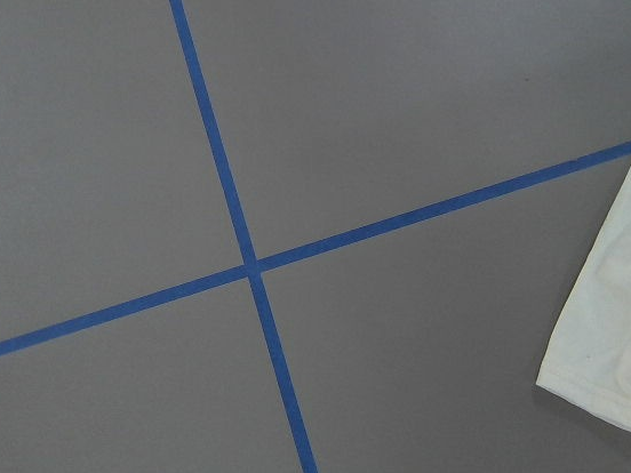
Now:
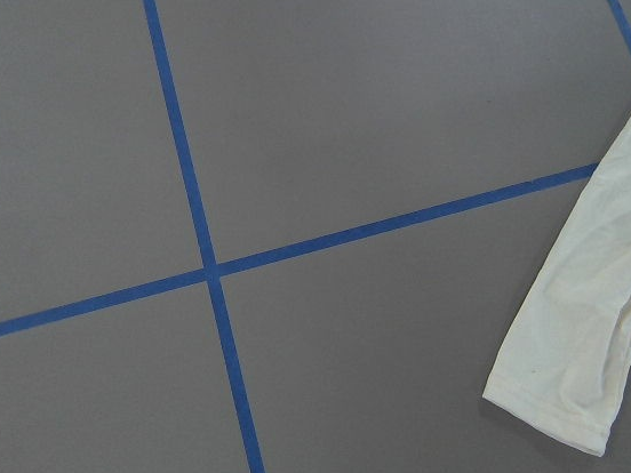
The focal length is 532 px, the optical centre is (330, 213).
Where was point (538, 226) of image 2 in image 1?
[586, 206]
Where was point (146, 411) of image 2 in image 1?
[195, 410]
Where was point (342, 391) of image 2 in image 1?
[391, 383]
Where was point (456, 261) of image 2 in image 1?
[501, 245]
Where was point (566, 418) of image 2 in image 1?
[626, 403]
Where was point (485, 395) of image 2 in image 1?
[539, 383]
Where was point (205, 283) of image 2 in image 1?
[246, 280]
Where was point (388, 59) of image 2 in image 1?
[419, 43]
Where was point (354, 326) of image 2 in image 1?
[400, 316]
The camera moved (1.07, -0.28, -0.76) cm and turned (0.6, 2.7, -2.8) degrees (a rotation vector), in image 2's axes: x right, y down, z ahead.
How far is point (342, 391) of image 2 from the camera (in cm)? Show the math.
Same point in image 1: (391, 383)
Lens distortion: small
Without the rotation = (391, 383) rotated by (-0.6, -2.7, 2.8) degrees = (357, 391)
Disparity in x = 357 - 342 = 15 px
Pixels from centre = 357 - 330 = 27 px
Depth = (focal length * move right - pixels from centre * move ahead) / disparity = (532 * 1.07 - 27 * (-0.76)) / 15 = (569.24 - (-20.52)) / 15 = 589.76 / 15 = 39.3 cm
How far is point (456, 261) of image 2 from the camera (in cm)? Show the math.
Same point in image 1: (501, 245)
Lens distortion: small
Without the rotation = (501, 245) rotated by (-0.6, -2.7, 2.8) degrees = (472, 258)
Disparity in x = 472 - 456 = 16 px
Pixels from centre = 472 - 330 = 142 px
Depth = (focal length * move right - pixels from centre * move ahead) / disparity = (532 * 1.07 - 142 * (-0.76)) / 16 = (569.24 - (-107.92)) / 16 = 677.16 / 16 = 42.3 cm
